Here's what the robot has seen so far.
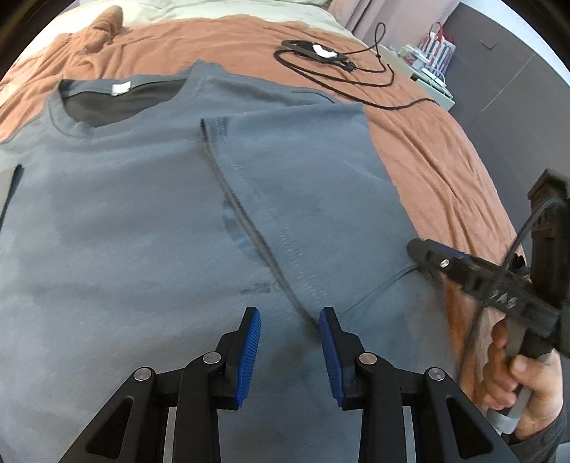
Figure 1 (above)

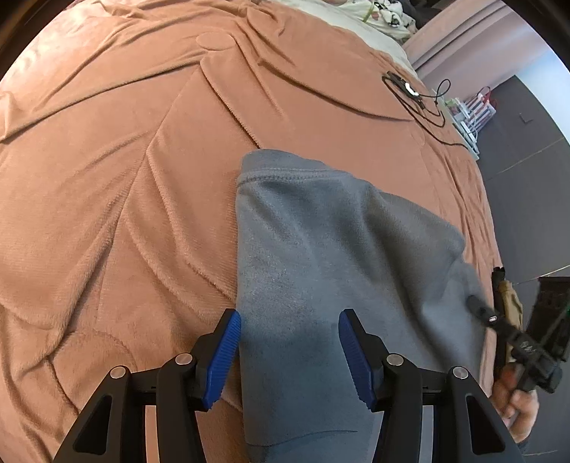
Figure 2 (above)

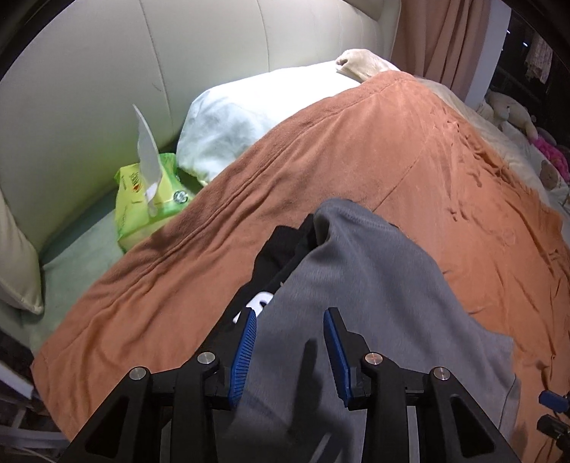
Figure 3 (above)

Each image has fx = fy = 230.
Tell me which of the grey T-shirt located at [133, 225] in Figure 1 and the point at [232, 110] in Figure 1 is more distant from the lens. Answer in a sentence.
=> The point at [232, 110] in Figure 1 is further.
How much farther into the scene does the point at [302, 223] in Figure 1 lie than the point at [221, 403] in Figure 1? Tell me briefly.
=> Looks like 102 mm.
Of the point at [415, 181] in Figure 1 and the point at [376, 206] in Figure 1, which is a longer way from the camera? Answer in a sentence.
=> The farther one is the point at [415, 181] in Figure 1.
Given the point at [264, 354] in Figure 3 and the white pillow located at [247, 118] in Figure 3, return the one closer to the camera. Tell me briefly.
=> The point at [264, 354] in Figure 3, it seems.
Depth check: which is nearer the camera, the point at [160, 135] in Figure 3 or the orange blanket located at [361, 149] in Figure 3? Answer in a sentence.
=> The orange blanket located at [361, 149] in Figure 3 is closer.
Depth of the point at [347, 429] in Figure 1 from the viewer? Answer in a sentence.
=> It's about 102 mm away.
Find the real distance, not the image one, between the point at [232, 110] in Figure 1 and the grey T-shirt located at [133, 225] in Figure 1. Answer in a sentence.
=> The distance is about 136 mm.
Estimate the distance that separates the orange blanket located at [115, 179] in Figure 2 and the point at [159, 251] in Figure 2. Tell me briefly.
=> Estimated: 64 mm.
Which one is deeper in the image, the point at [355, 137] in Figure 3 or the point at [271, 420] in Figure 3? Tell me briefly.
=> Probably the point at [355, 137] in Figure 3.
